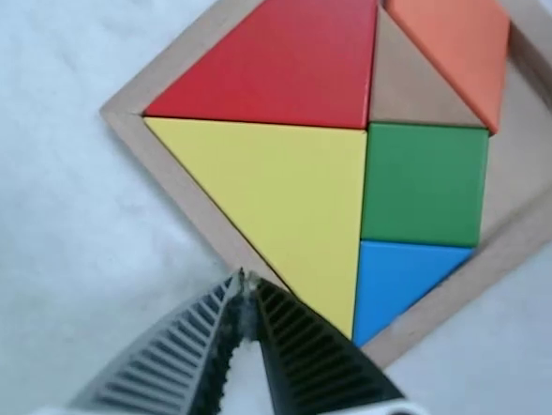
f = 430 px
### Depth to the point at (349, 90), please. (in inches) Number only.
4.7

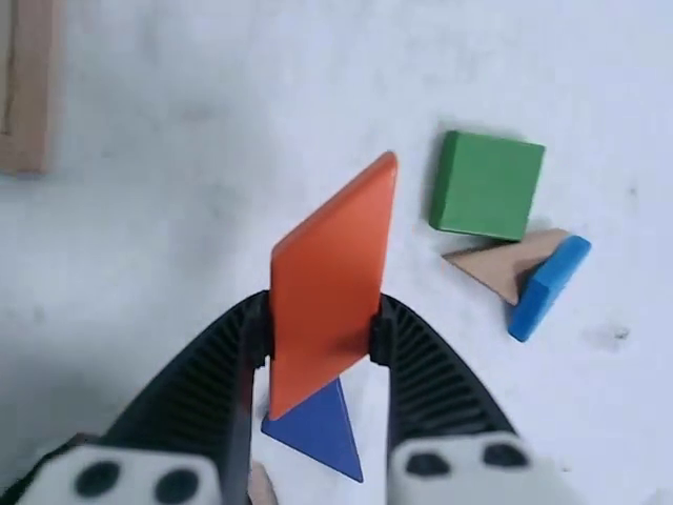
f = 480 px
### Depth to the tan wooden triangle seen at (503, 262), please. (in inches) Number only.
8.1

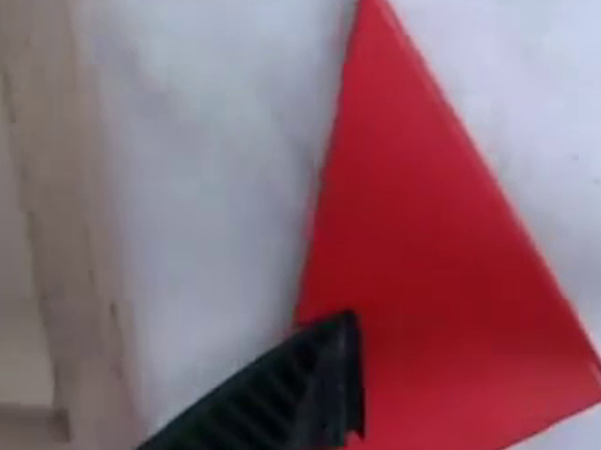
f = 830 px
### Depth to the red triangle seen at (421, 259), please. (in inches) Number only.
5.3

